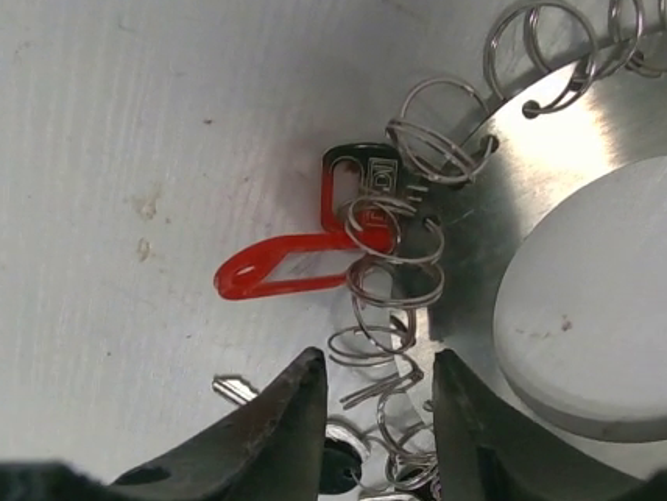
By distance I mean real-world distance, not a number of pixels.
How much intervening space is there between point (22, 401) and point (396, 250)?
0.420ft

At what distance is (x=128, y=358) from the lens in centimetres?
18.1

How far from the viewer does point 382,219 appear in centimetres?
14.9

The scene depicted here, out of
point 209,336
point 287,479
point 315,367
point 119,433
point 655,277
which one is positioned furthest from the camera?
point 119,433

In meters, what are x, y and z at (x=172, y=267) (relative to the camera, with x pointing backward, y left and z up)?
(-0.165, 0.043, -0.005)

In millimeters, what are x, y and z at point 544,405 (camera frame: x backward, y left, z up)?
(-174, -63, -46)

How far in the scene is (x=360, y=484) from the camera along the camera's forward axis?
0.191 m

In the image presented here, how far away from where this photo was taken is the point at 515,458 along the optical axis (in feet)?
0.257

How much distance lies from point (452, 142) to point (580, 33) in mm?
36

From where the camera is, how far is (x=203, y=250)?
0.532 feet

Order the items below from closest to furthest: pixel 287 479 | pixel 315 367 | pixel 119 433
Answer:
pixel 287 479 < pixel 315 367 < pixel 119 433

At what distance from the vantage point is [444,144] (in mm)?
142

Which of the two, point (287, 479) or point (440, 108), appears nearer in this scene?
point (287, 479)

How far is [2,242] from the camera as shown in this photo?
16.7cm

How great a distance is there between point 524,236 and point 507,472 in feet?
0.288

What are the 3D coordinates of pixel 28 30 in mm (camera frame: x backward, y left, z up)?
(-142, 67, 48)

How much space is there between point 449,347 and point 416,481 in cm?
5.4

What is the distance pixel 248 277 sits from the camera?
13.0 centimetres

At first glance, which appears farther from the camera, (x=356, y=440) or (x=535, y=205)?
(x=356, y=440)

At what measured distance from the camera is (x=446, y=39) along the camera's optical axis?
13.2 cm

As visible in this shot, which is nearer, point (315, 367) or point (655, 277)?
point (315, 367)

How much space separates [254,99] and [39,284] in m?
0.082

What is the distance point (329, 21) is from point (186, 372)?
0.349ft
